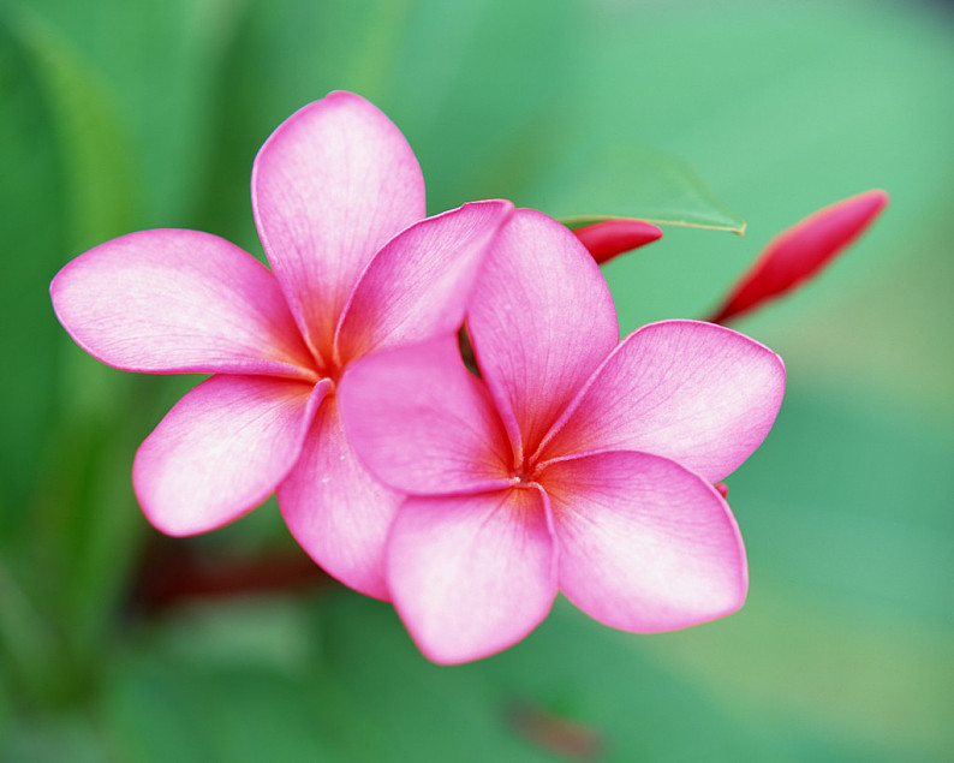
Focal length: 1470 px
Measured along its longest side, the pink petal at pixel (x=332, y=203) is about 4.2 cm.
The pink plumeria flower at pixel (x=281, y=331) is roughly 7.3 cm across.
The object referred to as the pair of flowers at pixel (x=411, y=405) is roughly 11.1 cm long.
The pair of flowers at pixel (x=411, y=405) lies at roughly 21.6 cm from the camera.
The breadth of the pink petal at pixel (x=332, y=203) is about 2.8 cm.
